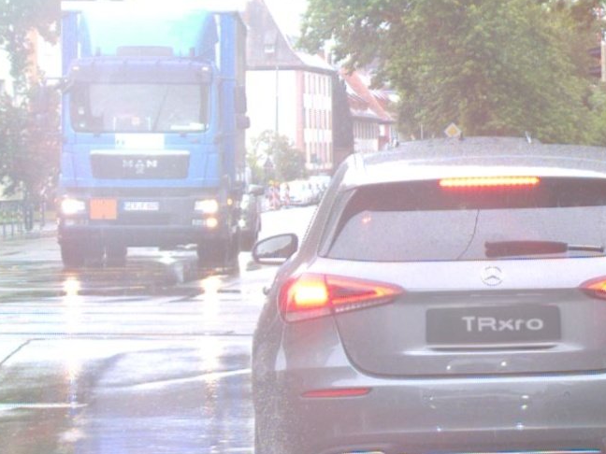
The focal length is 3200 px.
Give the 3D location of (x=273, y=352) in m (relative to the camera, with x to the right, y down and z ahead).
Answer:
(-0.10, 0.43, 11.07)

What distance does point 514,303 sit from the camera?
36.3 feet

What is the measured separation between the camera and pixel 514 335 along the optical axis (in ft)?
36.6

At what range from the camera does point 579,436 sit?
10974 millimetres

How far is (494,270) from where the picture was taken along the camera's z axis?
36.3 feet

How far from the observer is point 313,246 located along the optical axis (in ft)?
36.5

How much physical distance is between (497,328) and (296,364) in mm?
707

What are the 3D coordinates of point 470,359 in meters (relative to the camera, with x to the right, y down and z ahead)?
(0.58, 0.46, 11.09)

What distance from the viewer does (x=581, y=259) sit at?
1104cm

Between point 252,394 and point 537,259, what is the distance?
1088mm

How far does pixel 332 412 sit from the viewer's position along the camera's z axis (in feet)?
36.4

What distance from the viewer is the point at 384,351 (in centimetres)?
1110

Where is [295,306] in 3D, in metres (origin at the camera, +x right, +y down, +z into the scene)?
(-0.02, 0.28, 11.13)

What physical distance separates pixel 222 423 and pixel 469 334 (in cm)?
91

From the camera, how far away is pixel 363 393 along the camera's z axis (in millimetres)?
11077
